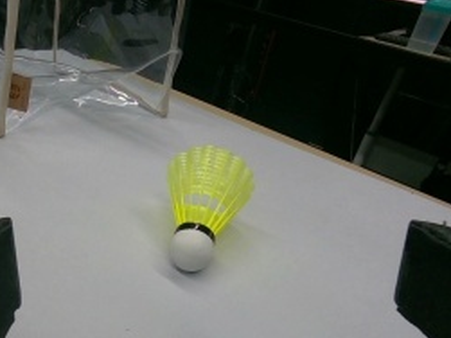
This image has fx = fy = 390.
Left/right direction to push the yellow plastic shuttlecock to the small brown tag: left.
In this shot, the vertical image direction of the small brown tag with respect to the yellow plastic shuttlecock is up.
